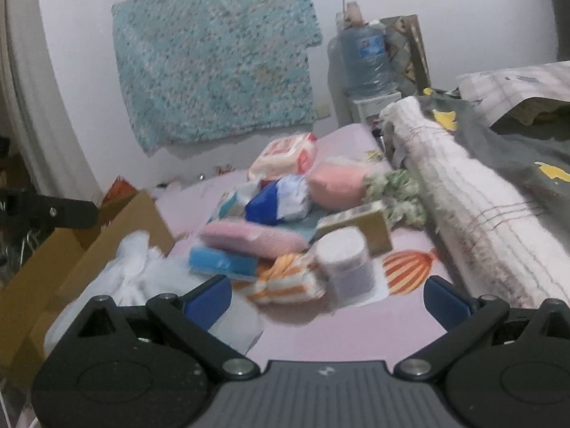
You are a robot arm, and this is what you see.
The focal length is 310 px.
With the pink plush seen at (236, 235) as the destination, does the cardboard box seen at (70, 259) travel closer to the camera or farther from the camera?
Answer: closer
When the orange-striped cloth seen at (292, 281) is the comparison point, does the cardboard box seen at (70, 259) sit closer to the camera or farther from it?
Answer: farther
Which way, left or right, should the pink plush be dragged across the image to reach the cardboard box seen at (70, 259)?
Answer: left
